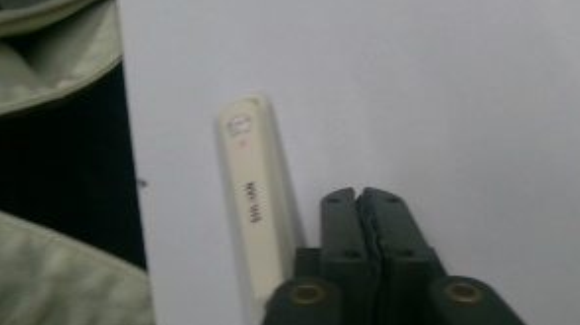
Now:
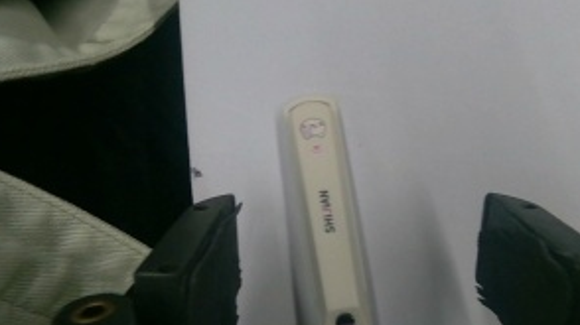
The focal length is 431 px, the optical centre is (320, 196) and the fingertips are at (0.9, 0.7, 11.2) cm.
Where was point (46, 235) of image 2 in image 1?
[27, 261]
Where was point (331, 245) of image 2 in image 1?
[257, 235]
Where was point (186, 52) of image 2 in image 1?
[128, 71]
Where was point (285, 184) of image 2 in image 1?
[222, 180]
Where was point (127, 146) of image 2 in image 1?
[108, 172]
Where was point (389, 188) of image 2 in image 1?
[317, 173]
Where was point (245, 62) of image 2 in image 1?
[181, 72]
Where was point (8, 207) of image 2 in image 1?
out of view
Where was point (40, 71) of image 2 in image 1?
[8, 110]
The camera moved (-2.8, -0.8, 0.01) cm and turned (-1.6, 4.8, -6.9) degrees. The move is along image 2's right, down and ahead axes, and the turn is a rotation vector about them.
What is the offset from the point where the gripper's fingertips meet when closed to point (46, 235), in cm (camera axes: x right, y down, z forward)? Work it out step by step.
Same point in image 1: (27, 261)
Lens distortion: small
With the camera's turn undone = (27, 261) rotated by (1.6, -4.8, 6.9) degrees = (-34, 212)
Disparity in x = -34 - 46 = -80 px
Pixels from centre = -34 - 320 = -354 px
Depth = (focal length × move right - pixels from centre × move ahead) / disparity = (431 × (-2.8) - (-354) × 0.01) / (-80) = (-1206.8 - (-3.54)) / (-80) = -1203.26 / (-80) = 15.0 cm
Right of the camera = (x - centre x) × depth / focal length = (46 - 320) × 15.0 / 431 = -9.5 cm
Down from the camera = (y - centre y) × depth / focal length = (235 - 196) × 15.0 / 431 = 1.4 cm
Offset = (right, down, depth) - fingertips = (-9.5, 1.4, 15.0) - (0.9, 0.7, 11.2) = (-10.4, 0.7, 3.8) cm
Between the fingers? no
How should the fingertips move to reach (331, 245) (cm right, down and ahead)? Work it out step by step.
Same point in image 1: (257, 235)
Lens distortion: small
With the camera's turn undone = (257, 235) rotated by (1.6, -4.8, 6.9) degrees = (216, 213)
Disparity in x = 216 - 331 = -115 px
Pixels from centre = 216 - 320 = -104 px
Depth = (focal length × move right - pixels from centre × move ahead) / disparity = (431 × (-2.8) - (-104) × 0.01) / (-115) = (-1206.8 - (-1.04)) / (-115) = -1205.76 / (-115) = 10.5 cm
Right of the camera = (x - centre x) × depth / focal length = (331 - 320) × 10.5 / 431 = 0.3 cm
Down from the camera = (y - centre y) × depth / focal length = (245 - 196) × 10.5 / 431 = 1.2 cm
Offset = (right, down, depth) - fingertips = (0.3, 1.2, 10.5) - (0.9, 0.7, 11.2) = (-0.6, 0.5, -0.7) cm
Between the fingers? yes
